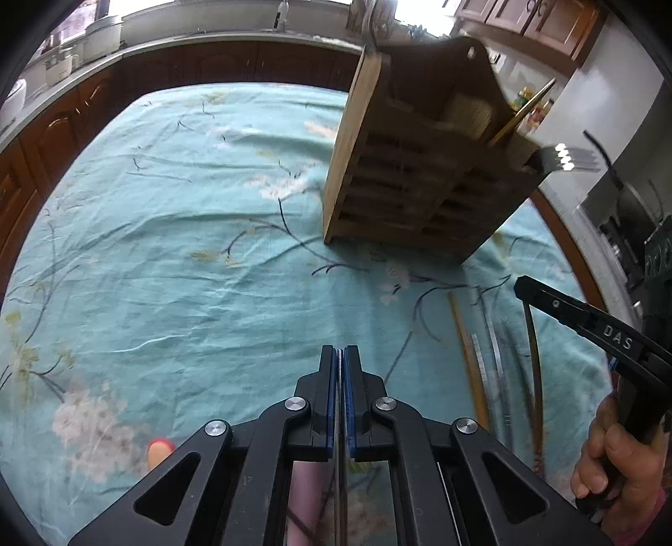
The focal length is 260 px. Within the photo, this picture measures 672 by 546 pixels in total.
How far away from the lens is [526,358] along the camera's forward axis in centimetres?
19.4

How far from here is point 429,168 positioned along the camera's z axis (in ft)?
0.460

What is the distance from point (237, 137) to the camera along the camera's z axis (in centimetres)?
23.8

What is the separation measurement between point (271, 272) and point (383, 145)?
0.348 ft

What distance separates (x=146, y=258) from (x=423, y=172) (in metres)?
0.195

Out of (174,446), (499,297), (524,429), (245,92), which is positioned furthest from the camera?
(245,92)

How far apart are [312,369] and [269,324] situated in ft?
0.122

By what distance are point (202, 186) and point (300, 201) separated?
8.9cm

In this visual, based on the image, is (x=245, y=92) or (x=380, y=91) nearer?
(x=380, y=91)

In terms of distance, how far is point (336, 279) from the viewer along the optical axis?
0.590 ft

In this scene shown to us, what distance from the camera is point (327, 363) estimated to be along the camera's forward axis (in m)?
0.103

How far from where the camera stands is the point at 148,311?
0.421 ft

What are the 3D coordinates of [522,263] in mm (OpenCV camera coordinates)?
(231, -30, 268)

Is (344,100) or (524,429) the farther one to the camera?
(344,100)

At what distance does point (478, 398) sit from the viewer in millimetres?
160

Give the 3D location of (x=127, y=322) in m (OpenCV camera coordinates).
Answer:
(-0.132, 0.022, 0.120)

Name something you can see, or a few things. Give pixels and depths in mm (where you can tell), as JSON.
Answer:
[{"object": "slatted wooden utensil holder", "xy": [416, 168], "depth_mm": 140}, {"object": "counter", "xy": [168, 42]}, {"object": "gold chopstick", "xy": [525, 111], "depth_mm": 139}, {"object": "fork", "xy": [563, 158]}]

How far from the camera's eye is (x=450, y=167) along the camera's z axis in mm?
138
